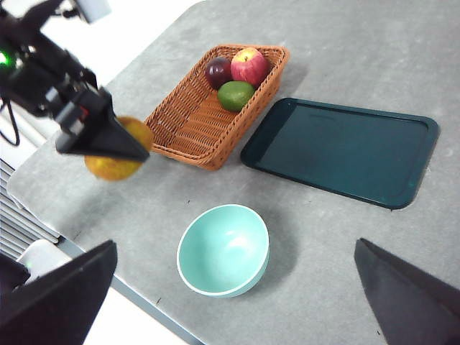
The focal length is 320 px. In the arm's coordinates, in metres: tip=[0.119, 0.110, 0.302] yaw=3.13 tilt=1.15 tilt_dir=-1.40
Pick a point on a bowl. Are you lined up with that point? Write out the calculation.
Bowl: pixel (223, 251)
Going straight down, the gripper lands: below the image
Offset right in the image ≈ -0.121 m
Offset up in the image ≈ 0.161 m
Image right, in the arm's axes = (cos(yaw), sin(yaw)) = (cos(3.13), sin(3.13)) = (-1.000, 0.012)
Image up, in the arm's axes = (-sin(yaw), cos(yaw)) = (-0.012, -1.000)
Move = offset right * image right + offset up * image up = -0.121 * (-1.000, 0.012) + 0.161 * (-0.012, -1.000) = (0.119, -0.162) m
New position = tip + move = (0.119, 0.110) + (0.119, -0.162) = (0.238, -0.052) m
Distance to move = sqrt(0.119^2 + (-0.162)^2) = 0.201 m
Lined up (within 0.02 m)? 0.201 >= 0.02, so no
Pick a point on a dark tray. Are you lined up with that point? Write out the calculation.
Dark tray: pixel (364, 154)
Going straight down, the gripper lands: below the image
Offset right in the image ≈ 0.097 m
Offset up in the image ≈ 0.279 m
Image right, in the arm's axes = (cos(yaw), sin(yaw)) = (cos(3.13), sin(3.13)) = (-1.000, 0.012)
Image up, in the arm's axes = (-sin(yaw), cos(yaw)) = (-0.012, -1.000)
Move = offset right * image right + offset up * image up = 0.097 * (-1.000, 0.012) + 0.279 * (-0.012, -1.000) = (-0.100, -0.278) m
New position = tip + move = (0.119, 0.110) + (-0.100, -0.278) = (0.019, -0.168) m
Distance to move = sqrt((-0.100)^2 + (-0.278)^2) = 0.295 m
Lined up (within 0.02 m)? 0.295 >= 0.02, so no
